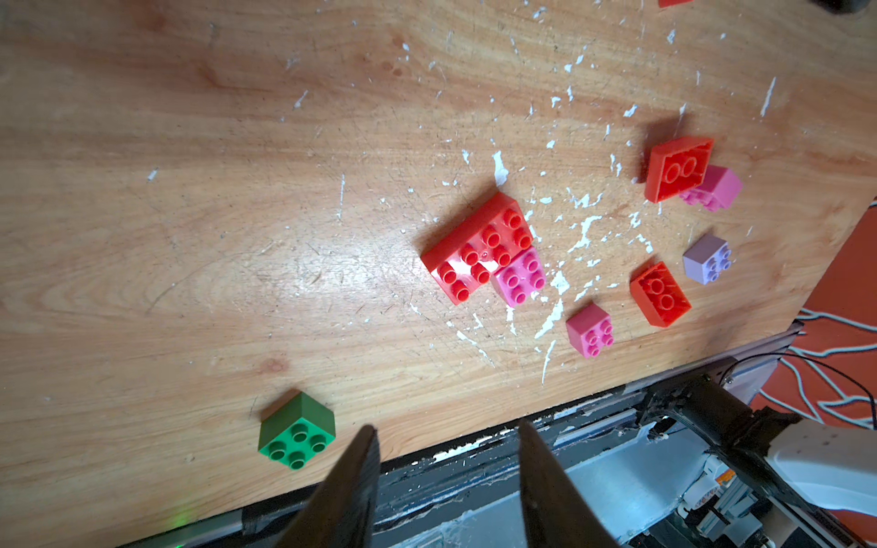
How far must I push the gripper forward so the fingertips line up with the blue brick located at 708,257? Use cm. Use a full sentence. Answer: For the fingertips to be even with the blue brick located at 708,257, the arm must advance 19.7 cm.
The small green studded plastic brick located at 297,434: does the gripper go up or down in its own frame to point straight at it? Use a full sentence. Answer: To aim directly at the small green studded plastic brick located at 297,434, the end effector must shift, in its own frame, down.
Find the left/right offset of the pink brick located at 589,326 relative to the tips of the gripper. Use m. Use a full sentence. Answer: Lining my fingers up with the pink brick located at 589,326 takes a sideways move of 0.124 m right.
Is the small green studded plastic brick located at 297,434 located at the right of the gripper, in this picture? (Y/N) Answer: N.
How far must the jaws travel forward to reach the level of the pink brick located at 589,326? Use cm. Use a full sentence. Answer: Projected onto the approach axis, the distance from the fingertips to the pink brick located at 589,326 comes to 14.8 cm.
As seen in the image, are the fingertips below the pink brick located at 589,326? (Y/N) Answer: Y.
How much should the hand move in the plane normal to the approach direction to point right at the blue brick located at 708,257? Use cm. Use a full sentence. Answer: The alignment correction needed for the blue brick located at 708,257 in the gripper's frame is 24.7 cm right and 3.6 cm down.
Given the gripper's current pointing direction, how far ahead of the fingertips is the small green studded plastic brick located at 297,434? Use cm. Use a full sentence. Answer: Measured along the approach axis, the fingertips are short of the small green studded plastic brick located at 297,434 by 5.7 cm.
